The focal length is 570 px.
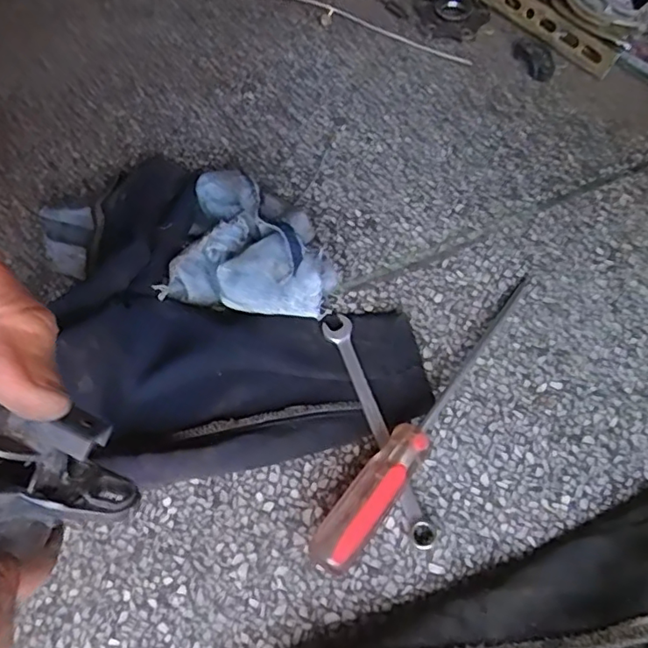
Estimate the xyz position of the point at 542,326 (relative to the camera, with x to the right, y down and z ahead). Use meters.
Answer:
(0.151, 0.002, 0.397)

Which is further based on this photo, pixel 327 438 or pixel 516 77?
pixel 516 77

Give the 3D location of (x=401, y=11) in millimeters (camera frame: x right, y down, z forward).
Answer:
(76, -305, 562)

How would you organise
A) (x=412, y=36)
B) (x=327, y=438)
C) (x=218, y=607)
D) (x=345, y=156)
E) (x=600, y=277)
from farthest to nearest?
1. (x=412, y=36)
2. (x=345, y=156)
3. (x=600, y=277)
4. (x=327, y=438)
5. (x=218, y=607)

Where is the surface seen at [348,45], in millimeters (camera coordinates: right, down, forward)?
(23, -261, 538)

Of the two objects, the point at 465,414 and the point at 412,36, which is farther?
the point at 412,36

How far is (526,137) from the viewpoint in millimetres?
480

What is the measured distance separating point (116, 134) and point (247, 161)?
0.387 feet

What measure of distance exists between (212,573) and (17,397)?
0.228 metres

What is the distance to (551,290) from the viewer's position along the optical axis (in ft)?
1.356

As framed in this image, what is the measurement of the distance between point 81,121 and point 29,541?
42.9 cm

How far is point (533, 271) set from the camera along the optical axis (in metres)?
0.419

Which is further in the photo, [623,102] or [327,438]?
[623,102]

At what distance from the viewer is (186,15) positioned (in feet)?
1.832

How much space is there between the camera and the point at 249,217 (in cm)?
39.6

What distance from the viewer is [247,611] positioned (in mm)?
316

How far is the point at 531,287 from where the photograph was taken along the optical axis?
0.412 m

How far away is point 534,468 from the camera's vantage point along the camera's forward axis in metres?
0.353

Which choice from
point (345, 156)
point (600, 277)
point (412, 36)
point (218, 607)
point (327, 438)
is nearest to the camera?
point (218, 607)

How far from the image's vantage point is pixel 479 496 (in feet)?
1.133

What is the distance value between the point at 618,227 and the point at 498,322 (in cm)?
13.0

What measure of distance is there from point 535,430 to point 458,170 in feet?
0.714

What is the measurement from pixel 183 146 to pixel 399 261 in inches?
8.18
